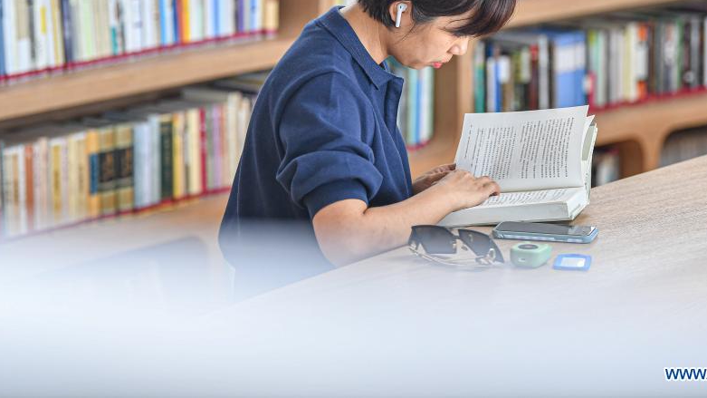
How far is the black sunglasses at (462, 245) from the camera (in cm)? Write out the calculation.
Edges: (408, 241), (501, 251)
True span across the view ≈ 13.9 cm
Span in pixels = √((501 - 408)² + (251 - 241)²) = 94 px
Focal length ≈ 2760 px
Depth = focal length · true span / span in pixels = 2760 · 13.9 / 94 = 408.1 cm
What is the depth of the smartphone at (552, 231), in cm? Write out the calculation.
Edges: (493, 230), (597, 234)
True span across the view ≈ 15.7 cm
Span in pixels = √((597 - 493)² + (234 - 230)²) = 104 px
Depth = focal length · true span / span in pixels = 2760 · 15.7 / 104 = 416.7 cm
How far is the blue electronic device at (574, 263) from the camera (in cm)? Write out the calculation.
Edges: (553, 262), (591, 262)
True span across the view ≈ 5.5 cm
Span in pixels = 591 - 553 = 38 px
Depth = focal length · true span / span in pixels = 2760 · 5.5 / 38 = 399.5 cm
